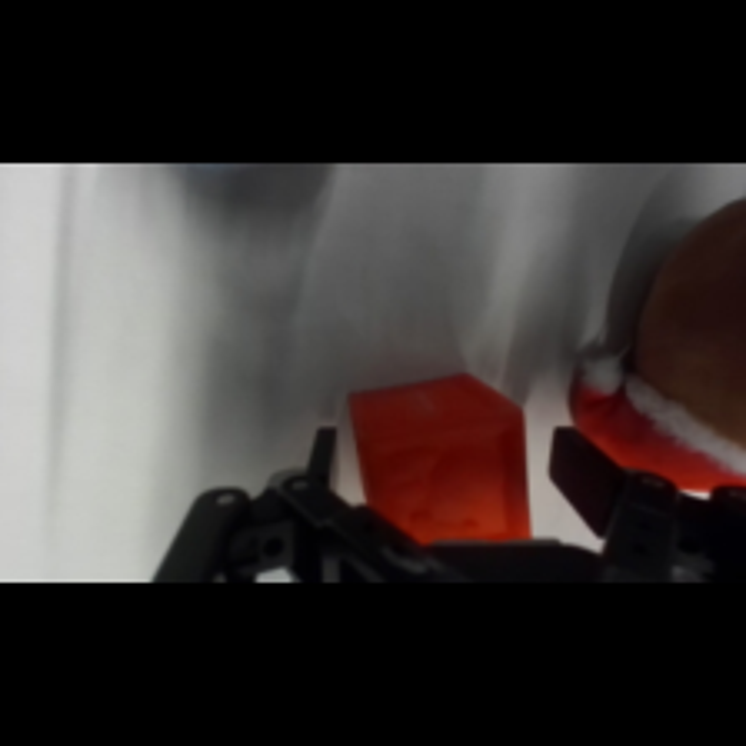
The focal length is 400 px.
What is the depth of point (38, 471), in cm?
16.3
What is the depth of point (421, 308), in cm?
16.7
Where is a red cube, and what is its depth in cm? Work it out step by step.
Position in the image: (437, 437)
Opposite edges: (360, 463), (523, 455)
Apparent size = √((523 - 360)² + (463 - 455)²) = 163 px
Physical size ≈ 5.5 cm
Distance = focal length · physical size / apparent size = 400 · 5.5 / 163 = 13.5 cm
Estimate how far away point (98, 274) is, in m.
0.15
